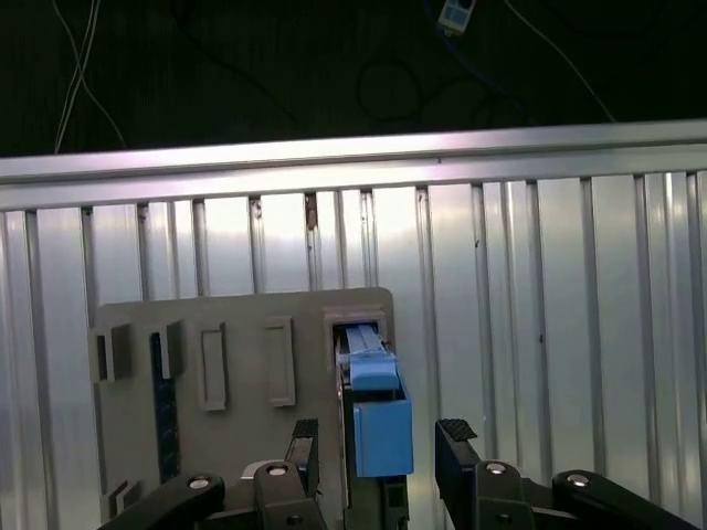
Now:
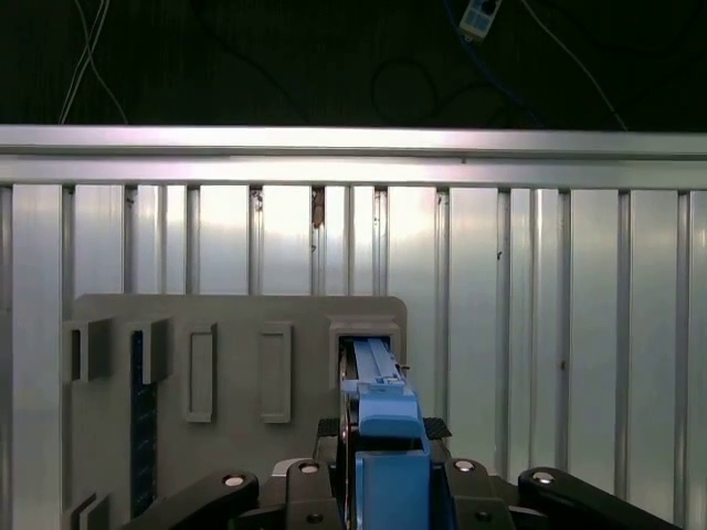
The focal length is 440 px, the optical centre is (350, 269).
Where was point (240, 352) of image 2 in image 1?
[250, 346]
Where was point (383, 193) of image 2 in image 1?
[369, 195]
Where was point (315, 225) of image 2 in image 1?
[310, 228]
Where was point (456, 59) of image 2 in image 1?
[438, 54]
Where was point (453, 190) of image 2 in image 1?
[431, 188]
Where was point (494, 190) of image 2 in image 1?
[467, 185]
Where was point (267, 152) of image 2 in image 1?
[262, 165]
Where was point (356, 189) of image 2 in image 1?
[344, 193]
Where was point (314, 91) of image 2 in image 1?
[302, 95]
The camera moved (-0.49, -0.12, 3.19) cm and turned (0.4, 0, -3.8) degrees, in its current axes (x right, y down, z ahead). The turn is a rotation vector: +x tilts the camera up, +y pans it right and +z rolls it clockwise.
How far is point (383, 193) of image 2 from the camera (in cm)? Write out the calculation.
Same point in image 1: (369, 195)
Lens distortion: small
With the camera's turn undone = (369, 195) rotated by (-0.4, 0, 3.8) degrees = (374, 200)
Shift in x = 374 - 383 = -9 px, too small to triangulate
Estimated depth ≈ 28.5 cm
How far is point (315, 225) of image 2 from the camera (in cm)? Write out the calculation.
Same point in image 1: (310, 228)
Lens distortion: small
With the camera's turn undone = (310, 228) rotated by (-0.4, 0, 3.8) degrees = (313, 229)
Shift in y = 229 - 225 = 4 px, too small to triangulate
Estimated depth ≈ 28.3 cm
